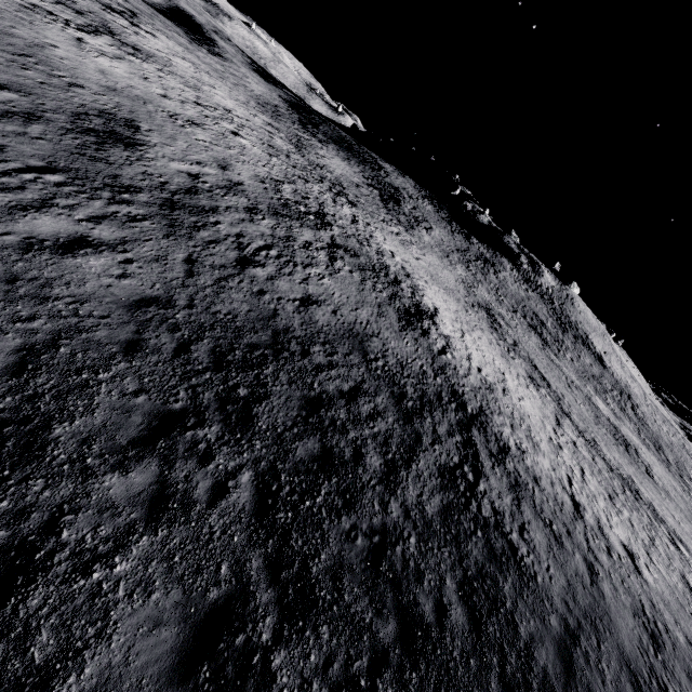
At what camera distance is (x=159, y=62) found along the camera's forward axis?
25.8 m

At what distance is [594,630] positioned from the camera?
10.2 m

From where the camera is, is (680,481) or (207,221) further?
(680,481)

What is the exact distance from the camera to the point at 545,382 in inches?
1362

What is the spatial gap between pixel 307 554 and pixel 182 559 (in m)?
2.54

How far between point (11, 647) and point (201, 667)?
2.59m

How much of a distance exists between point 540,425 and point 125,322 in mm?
22294

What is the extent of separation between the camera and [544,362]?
41719 mm

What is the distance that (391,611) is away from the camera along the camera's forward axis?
24.7ft

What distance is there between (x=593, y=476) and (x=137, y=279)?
83.9ft

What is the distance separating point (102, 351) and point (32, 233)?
450cm

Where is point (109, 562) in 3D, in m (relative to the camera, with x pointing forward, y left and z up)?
(5.81, 3.97, -3.64)

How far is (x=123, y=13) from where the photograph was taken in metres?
30.0

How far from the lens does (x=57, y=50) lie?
55.5ft

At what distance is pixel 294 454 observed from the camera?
30.0 feet

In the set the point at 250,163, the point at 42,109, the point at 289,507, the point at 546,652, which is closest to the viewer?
the point at 289,507

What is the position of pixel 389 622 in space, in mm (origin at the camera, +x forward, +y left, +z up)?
(7348, -930, -5867)

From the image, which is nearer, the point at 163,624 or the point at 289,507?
the point at 163,624

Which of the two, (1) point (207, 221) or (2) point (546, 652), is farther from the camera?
(1) point (207, 221)

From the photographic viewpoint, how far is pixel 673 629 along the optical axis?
1274 centimetres

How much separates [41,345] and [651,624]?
806 inches

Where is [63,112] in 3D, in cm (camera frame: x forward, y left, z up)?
(1398, 1142, 941)

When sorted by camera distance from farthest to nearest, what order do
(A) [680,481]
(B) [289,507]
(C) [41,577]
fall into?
(A) [680,481]
(B) [289,507]
(C) [41,577]
